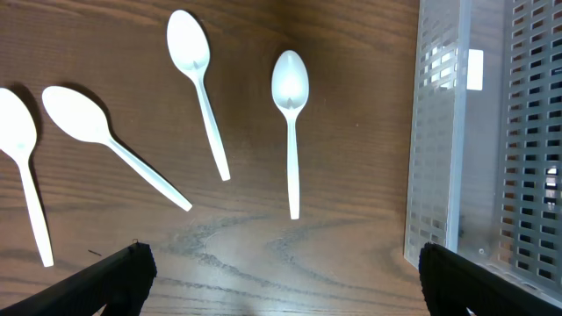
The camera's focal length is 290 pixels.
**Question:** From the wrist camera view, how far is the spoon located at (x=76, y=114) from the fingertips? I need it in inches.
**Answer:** 10.7

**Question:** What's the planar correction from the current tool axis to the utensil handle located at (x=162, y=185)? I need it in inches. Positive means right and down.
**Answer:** (-4.7, 3.0)

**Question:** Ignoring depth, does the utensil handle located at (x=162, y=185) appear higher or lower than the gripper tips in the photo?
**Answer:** higher

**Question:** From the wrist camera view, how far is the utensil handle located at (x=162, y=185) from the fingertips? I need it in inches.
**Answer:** 8.7

